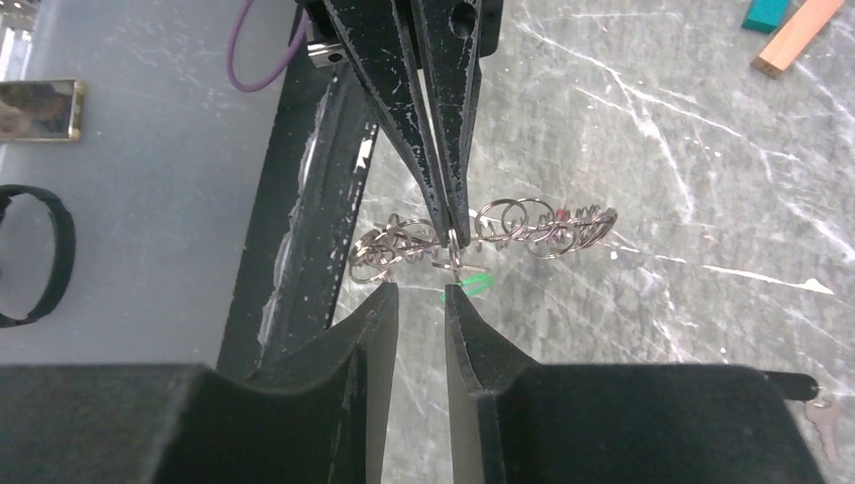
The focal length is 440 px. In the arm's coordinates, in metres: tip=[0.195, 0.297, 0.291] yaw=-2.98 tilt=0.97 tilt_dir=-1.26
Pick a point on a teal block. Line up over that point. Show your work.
Teal block: pixel (764, 22)
Where the gripper would land: (491, 284)
Error right in the image ≈ 0.241 m
Error up in the image ≈ 0.229 m
Image right, in the arm's axes = (cos(yaw), sin(yaw)) = (cos(-2.98), sin(-2.98)) = (-0.987, -0.161)
Image up, in the arm's axes = (-sin(yaw), cos(yaw)) = (0.161, -0.987)
Move = error right × image right + error up × image up = 0.241 × (-0.987, -0.161) + 0.229 × (0.161, -0.987) = (-0.201, -0.265) m
New position = tip + move = (0.195, 0.297) + (-0.201, -0.265) = (-0.006, 0.032) m
Length of the move = √((-0.201)² + (-0.265)²) = 0.333 m
Lined up before moving (within 0.02 m)? 0.333 ≥ 0.02, so no
